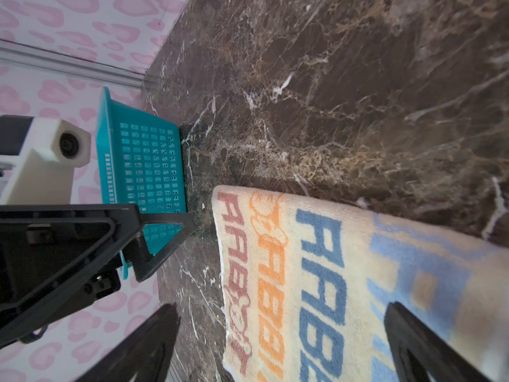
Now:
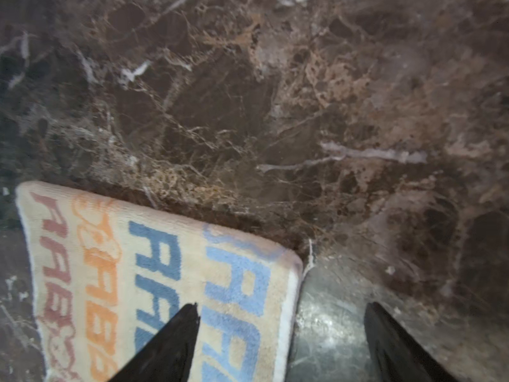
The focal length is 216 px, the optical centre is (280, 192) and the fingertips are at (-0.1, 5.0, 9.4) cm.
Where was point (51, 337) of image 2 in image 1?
[231, 304]
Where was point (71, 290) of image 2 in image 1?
[247, 268]
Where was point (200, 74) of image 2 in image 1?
[336, 60]
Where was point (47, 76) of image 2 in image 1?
[226, 118]
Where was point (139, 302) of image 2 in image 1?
[305, 283]
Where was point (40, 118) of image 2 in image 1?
[222, 148]
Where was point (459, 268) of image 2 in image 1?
out of view
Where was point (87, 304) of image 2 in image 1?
[259, 280]
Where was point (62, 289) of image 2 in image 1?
[240, 266]
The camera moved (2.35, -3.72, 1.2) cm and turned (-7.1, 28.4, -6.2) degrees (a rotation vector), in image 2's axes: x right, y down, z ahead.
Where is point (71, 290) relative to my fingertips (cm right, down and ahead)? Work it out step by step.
In image 1: (247, 268)
Lens distortion: small
Without the rotation = (247, 268) rotated by (7.1, -28.4, 6.2) degrees = (112, 242)
Parallax in y = 242 - 290 = -48 px
Pixels from centre = 242 - 192 = 50 px
Depth = (focal length * move down - pixels from centre * move ahead) / parallax = (216 * (-3.72) - 50 * 1.2) / (-48) = (-803.52 - 60) / (-48) = -863.52 / (-48) = 18.0 cm
Right of the camera ~ -17.5 cm
Down from the camera ~ 7.7 cm
Offset = (right, down, depth) - fingertips = (-17.5, 7.7, 18.0) - (-0.1, 5.0, 9.4) = (-17.4, 2.7, 8.6) cm
Is that point where the fingertips would close? no
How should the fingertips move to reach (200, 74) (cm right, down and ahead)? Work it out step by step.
In image 1: (336, 60)
Lens distortion: small
Without the rotation = (336, 60) rotated by (7.1, -28.4, 6.2) degrees = (244, 25)
Parallax in y = 25 - 74 = -49 px
Pixels from centre = 25 - 192 = -167 px
Depth = (focal length * move down - pixels from centre * move ahead) / parallax = (216 * (-3.72) - (-167) * 1.2) / (-49) = (-803.52 - (-200.4)) / (-49) = -603.12 / (-49) = 12.3 cm
Right of the camera ~ -4.6 cm
Down from the camera ~ -6.3 cm
Offset = (right, down, depth) - fingertips = (-4.6, -6.3, 12.3) - (-0.1, 5.0, 9.4) = (-4.5, -11.3, 2.9) cm
Is that point where the fingertips would close? no
